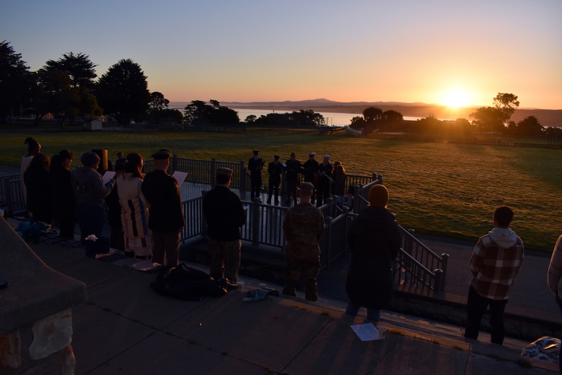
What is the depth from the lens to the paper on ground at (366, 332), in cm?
422.5
